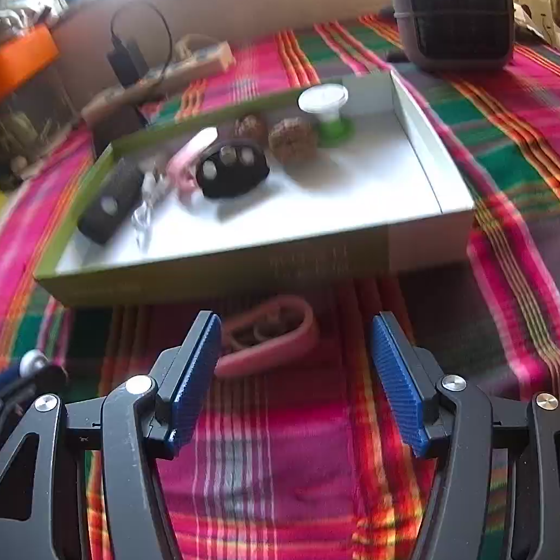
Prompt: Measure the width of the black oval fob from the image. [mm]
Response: Maybe 47 mm.

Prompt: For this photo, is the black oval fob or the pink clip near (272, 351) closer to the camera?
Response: I'd say the pink clip.

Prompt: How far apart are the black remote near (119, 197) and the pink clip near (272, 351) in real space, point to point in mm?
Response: Just about 168 mm.

